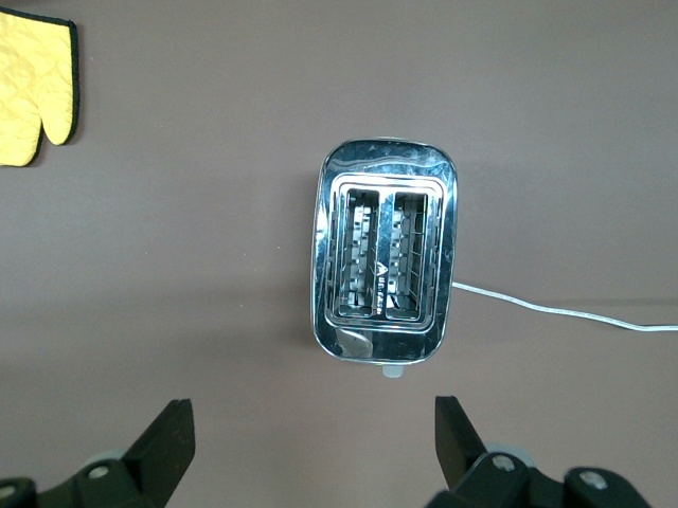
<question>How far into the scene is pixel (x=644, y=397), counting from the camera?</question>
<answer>63.0 cm</answer>
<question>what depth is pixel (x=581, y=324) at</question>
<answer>62.4 cm</answer>
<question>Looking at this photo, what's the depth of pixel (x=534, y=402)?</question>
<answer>63.7 cm</answer>
